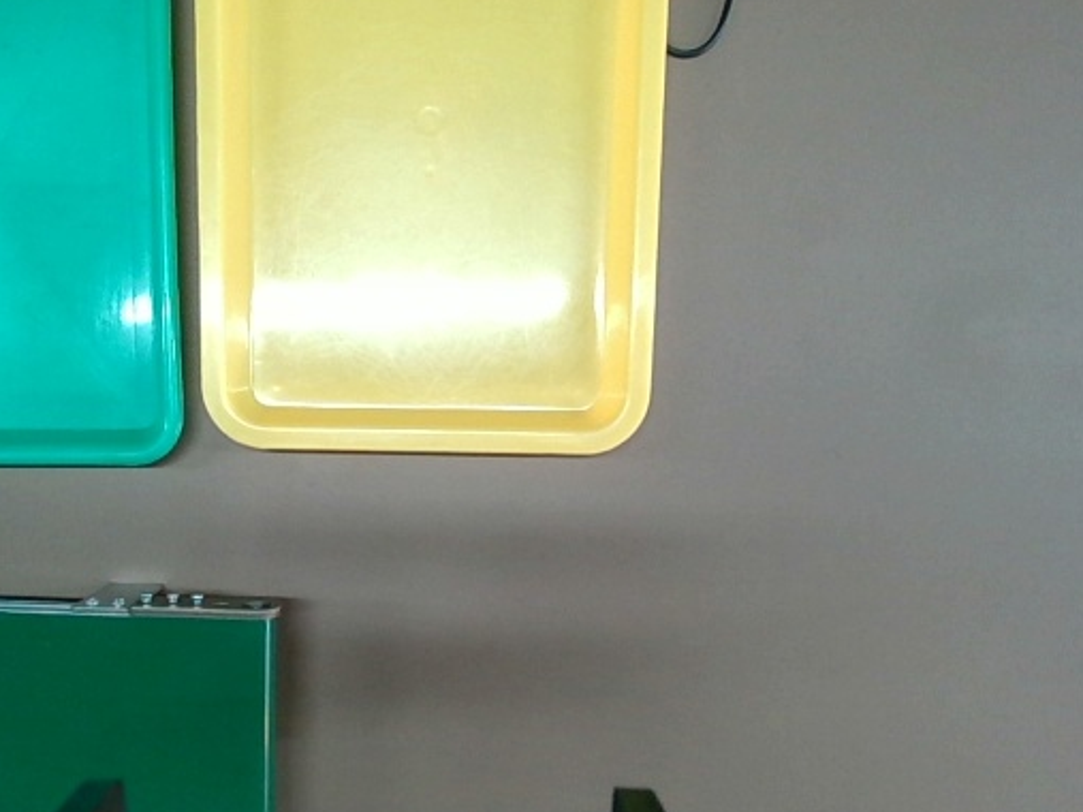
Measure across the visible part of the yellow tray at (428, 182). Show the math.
Physical size ≈ 26.4 cm
Edges: (201, 221), (656, 221)
Apparent size = 656 − 201 = 455 px
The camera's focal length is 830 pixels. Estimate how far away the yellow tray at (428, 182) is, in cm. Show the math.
Distance from the camera = focal length × physical size ÷ apparent size = 830 × 26.4 ÷ 455 = 48.2 cm
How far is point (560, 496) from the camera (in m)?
0.520
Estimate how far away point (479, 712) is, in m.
0.538
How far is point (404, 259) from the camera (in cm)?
50.2
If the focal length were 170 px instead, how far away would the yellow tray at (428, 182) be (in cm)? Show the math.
Distance from the camera = focal length × physical size ÷ apparent size = 170 × 26.4 ÷ 455 = 9.9 cm
